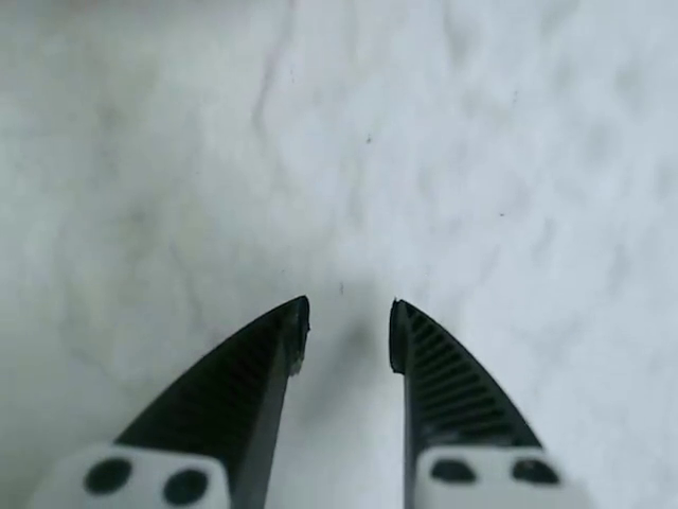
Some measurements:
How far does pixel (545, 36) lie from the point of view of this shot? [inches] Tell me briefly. Measured from the camera, pixel (545, 36) is 5.9 in away.
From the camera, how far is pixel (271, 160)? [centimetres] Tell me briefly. In camera coordinates, pixel (271, 160) has a depth of 15.0 cm.
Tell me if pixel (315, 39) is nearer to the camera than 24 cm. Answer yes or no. yes
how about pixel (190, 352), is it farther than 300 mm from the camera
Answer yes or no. no
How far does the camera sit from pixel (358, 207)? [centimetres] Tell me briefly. Pixel (358, 207) is at a depth of 14.7 cm.
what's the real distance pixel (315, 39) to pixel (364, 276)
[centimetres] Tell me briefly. Pixel (315, 39) and pixel (364, 276) sit about 7.5 cm from each other.
